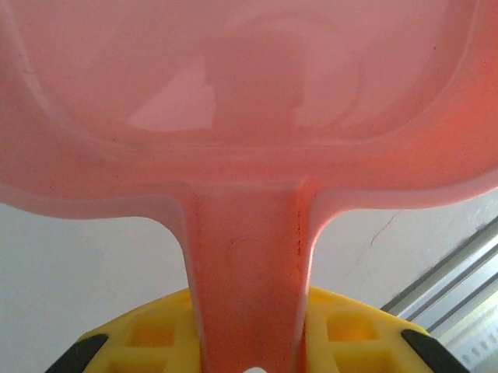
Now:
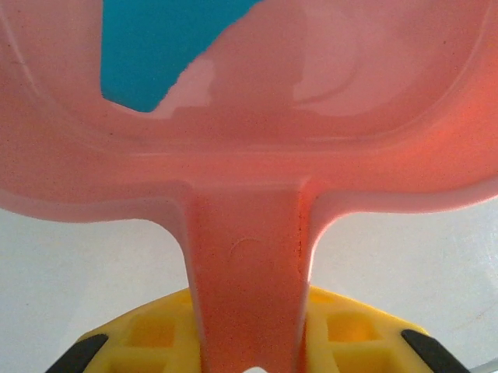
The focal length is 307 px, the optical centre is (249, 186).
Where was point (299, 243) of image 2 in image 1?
moved
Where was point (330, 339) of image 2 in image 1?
on the gripper
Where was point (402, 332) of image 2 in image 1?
on the gripper
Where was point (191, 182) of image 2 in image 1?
moved
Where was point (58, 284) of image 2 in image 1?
[53, 260]
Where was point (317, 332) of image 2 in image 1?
on the gripper
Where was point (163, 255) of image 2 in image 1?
[126, 227]
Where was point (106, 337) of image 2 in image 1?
on the gripper
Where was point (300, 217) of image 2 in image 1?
moved
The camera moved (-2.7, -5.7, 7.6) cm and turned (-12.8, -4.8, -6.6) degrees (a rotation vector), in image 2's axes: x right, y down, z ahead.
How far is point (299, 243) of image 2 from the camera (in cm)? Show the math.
Same point in image 1: it moved, so can't triangulate
Depth ≈ 6.2 cm
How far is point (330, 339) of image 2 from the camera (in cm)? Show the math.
Same point in image 1: it moves with the camera, so can't triangulate
Depth ≈ 6.6 cm
